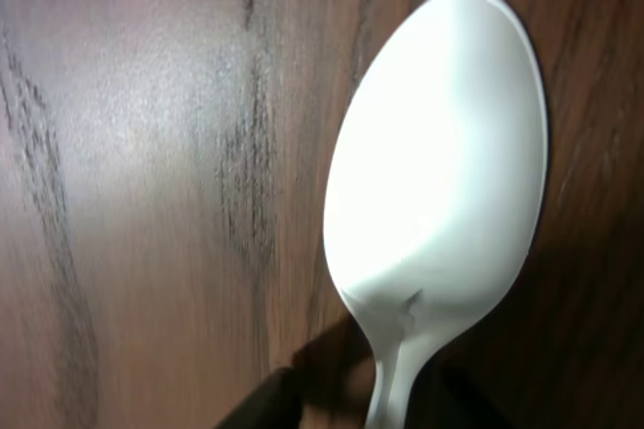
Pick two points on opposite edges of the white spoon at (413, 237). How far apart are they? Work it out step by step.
Actual size ≈ 3.7 cm
Endpoints: (324, 224), (525, 254)
Size in the image = √((525 - 324)² + (254 - 224)²) = 203 px
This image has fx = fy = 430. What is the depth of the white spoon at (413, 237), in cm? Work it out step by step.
Depth = focal length × actual size / size in the image = 430 × 3.7 / 203 = 7.8 cm
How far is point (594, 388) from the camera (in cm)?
9.5
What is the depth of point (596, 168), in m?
0.076
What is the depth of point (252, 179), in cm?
8.2
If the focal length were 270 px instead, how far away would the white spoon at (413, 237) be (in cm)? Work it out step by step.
Depth = focal length × actual size / size in the image = 270 × 3.7 / 203 = 4.9 cm
